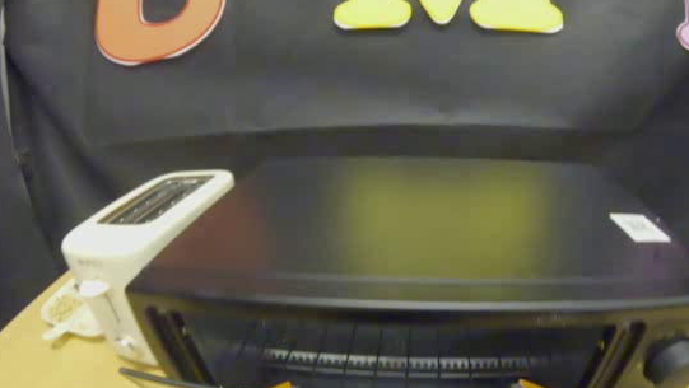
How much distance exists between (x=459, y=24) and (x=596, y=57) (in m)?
0.219

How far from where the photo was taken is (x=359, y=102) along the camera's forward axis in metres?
0.594

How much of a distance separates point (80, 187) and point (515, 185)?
76.2cm

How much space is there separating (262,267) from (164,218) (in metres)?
0.189

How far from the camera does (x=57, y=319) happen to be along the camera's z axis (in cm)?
41.0

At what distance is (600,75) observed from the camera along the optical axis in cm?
53.1

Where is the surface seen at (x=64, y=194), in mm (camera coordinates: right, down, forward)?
(-568, -22, 704)

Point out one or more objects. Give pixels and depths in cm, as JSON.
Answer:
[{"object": "toaster oven", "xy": [431, 279], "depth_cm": 17.5}]

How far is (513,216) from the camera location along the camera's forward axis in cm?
23.1

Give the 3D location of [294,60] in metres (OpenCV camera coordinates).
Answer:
(-0.079, -0.230, 0.595)

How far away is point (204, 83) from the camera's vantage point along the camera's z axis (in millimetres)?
618

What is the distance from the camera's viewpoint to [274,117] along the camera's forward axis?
61.4 centimetres

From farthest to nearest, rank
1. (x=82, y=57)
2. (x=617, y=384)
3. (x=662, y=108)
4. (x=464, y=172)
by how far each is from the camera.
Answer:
(x=82, y=57), (x=662, y=108), (x=464, y=172), (x=617, y=384)

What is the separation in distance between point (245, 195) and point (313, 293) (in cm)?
13.8

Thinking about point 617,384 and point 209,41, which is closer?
point 617,384

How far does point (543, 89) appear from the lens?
55.2 cm

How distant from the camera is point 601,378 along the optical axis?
17.4 centimetres

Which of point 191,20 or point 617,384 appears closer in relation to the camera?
point 617,384
